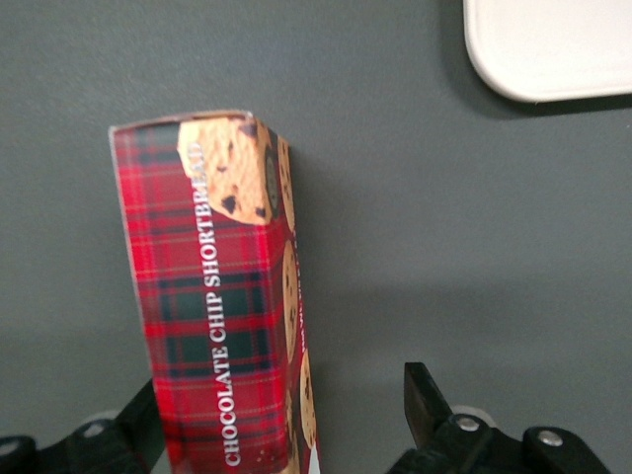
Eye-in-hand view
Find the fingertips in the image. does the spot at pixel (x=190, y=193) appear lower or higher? higher
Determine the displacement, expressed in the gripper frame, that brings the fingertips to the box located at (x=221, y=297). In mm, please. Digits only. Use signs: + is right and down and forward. [-14, -47, -53]
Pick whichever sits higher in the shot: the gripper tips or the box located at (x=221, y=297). the box located at (x=221, y=297)
